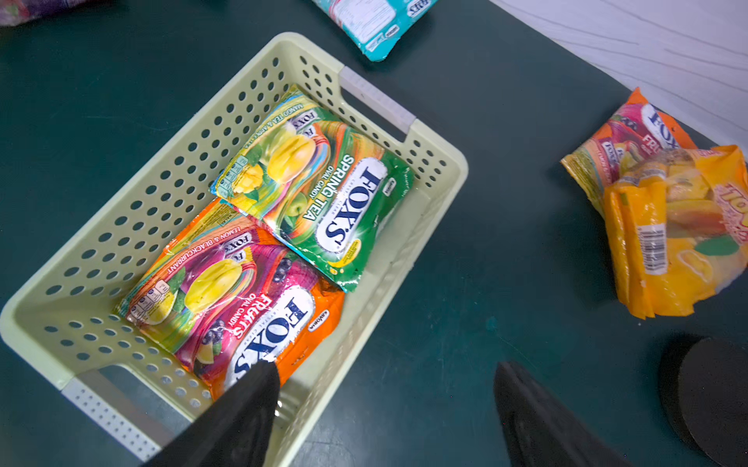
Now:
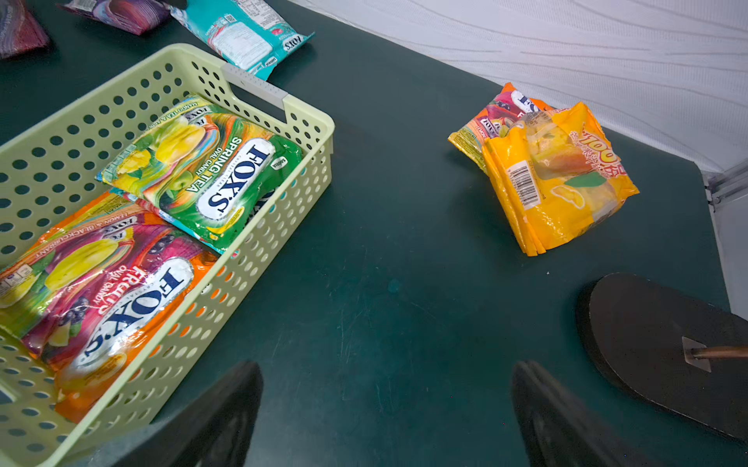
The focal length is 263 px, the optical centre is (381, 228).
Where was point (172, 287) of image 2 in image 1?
[298, 318]
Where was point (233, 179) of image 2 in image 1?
[348, 207]
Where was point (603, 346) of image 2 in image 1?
[684, 409]
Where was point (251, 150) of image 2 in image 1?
[365, 173]
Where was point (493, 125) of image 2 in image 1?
[615, 151]
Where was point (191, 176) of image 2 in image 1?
[305, 199]
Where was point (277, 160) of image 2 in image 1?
[388, 184]
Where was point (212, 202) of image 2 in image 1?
[328, 232]
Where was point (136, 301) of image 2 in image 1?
[268, 329]
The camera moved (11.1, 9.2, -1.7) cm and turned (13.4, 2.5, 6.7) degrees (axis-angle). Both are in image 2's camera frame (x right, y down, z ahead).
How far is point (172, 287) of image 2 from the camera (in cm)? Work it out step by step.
In image 1: (298, 318)
Lens distortion: small
With the camera's turn undone = (298, 318) rotated by (-13.4, -2.5, -6.7) degrees = (290, 408)
Parallax in y = 408 - 287 = 121 px
Pixels from centre = 408 - 228 = 180 px
Depth = (focal length · move down - pixels from centre · move ahead) / parallax = (263 · 9.2 - 180 · (-1.7)) / 121 = (2419.6 - (-306)) / 121 = 2725.6 / 121 = 22.5 cm
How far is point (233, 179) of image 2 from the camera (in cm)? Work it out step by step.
In image 1: (348, 207)
Lens distortion: small
With the camera's turn undone = (348, 207) rotated by (-13.4, -2.5, -6.7) degrees = (337, 274)
Parallax in x = 337 - 233 = 104 px
Pixels from centre = 337 - 381 = -44 px
Depth = (focal length · move right - pixels from centre · move ahead) / parallax = (263 · 11.1 - (-44) · (-1.7)) / 104 = (2919.3 - 74.8) / 104 = 2844.5 / 104 = 27.4 cm
